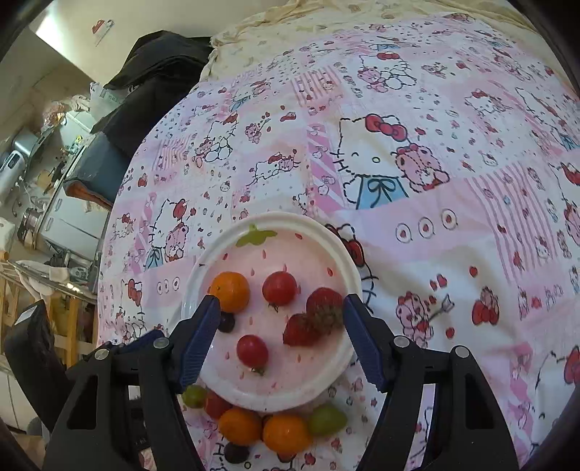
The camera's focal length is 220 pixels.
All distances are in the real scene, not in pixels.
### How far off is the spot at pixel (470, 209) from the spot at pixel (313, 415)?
21.4 cm

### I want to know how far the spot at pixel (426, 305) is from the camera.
14.3 cm

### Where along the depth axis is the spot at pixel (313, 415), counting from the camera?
13.7 cm

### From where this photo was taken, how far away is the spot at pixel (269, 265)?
24.0 cm

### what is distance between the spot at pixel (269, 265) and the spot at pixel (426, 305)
16.1 cm

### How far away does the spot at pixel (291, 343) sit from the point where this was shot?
18.4 cm

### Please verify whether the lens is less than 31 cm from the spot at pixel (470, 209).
yes

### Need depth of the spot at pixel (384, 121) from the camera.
21.6 cm

